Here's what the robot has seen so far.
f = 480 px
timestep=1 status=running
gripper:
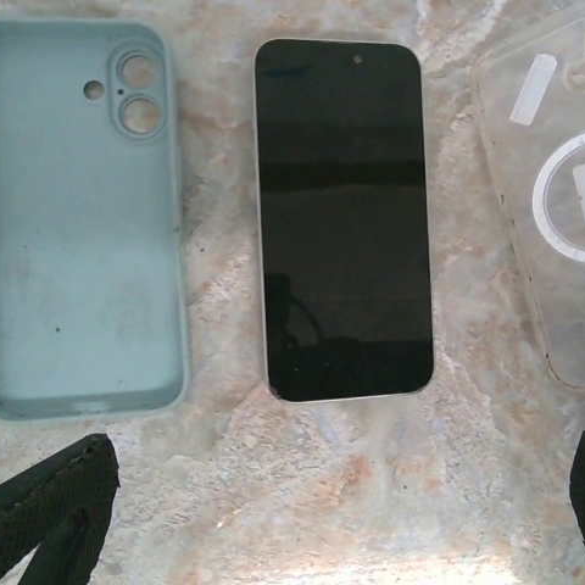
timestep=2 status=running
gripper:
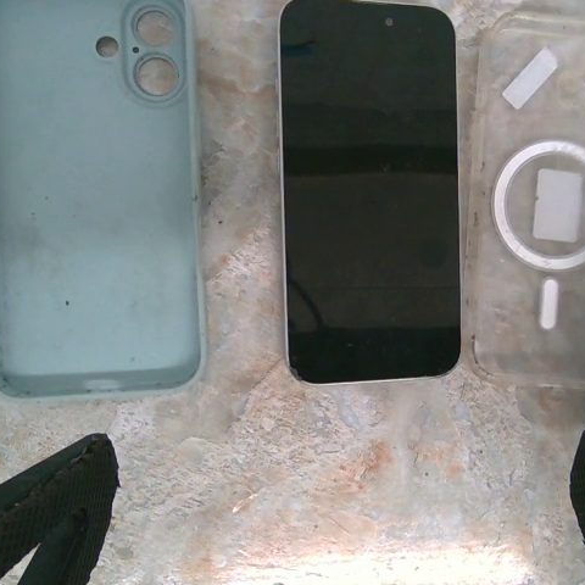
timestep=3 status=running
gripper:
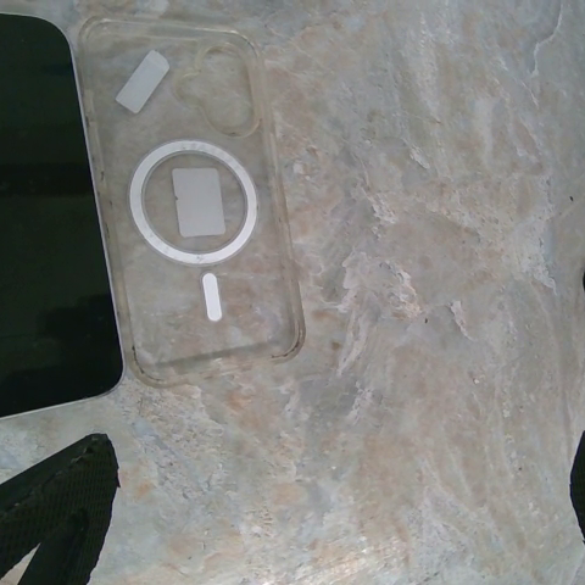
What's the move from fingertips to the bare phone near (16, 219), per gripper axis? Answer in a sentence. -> Measured from the fingertips in the gripper frame, the bare phone near (16, 219) lies 0.119 metres left, 0.018 metres up and 0.096 metres forward.
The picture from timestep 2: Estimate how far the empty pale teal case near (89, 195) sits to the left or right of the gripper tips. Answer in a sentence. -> Lining my fingers up with the empty pale teal case near (89, 195) takes a sideways move of 0.092 metres left.
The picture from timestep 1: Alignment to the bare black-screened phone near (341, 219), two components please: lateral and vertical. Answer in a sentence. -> Lining the jaws up with the bare black-screened phone near (341, 219) requires a translation of 0.000 metres left and 0.011 metres up.
